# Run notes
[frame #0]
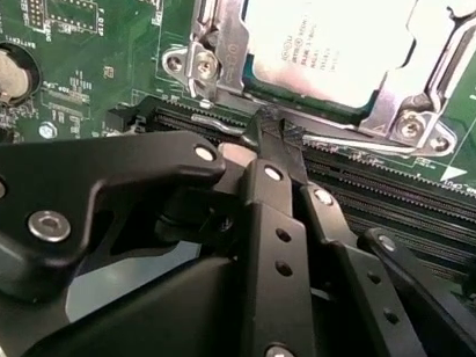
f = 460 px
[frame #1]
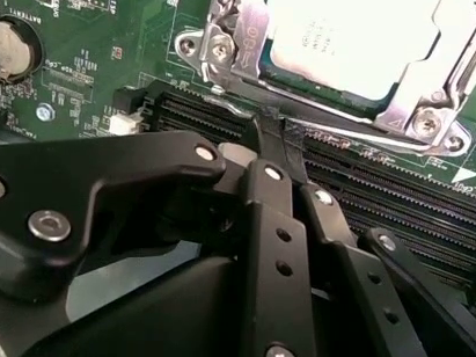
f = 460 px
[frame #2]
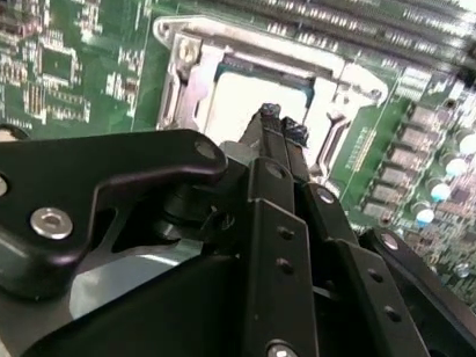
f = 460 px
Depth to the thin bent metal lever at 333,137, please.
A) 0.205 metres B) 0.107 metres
A

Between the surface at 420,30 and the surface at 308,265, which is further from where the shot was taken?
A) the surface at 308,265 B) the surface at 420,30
B

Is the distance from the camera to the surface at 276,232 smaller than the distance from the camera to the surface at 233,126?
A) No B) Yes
B

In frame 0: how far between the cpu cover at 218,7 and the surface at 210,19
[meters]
0.004 metres.

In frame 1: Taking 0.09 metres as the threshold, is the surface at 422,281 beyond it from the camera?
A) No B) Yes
B

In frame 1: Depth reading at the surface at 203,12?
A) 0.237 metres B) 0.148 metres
B

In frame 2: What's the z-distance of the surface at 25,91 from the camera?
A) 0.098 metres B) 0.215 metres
B

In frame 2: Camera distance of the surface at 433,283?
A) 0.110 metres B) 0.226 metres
A

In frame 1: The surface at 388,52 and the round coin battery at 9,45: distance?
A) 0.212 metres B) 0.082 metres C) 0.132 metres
C

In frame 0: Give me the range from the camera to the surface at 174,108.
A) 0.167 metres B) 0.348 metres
A

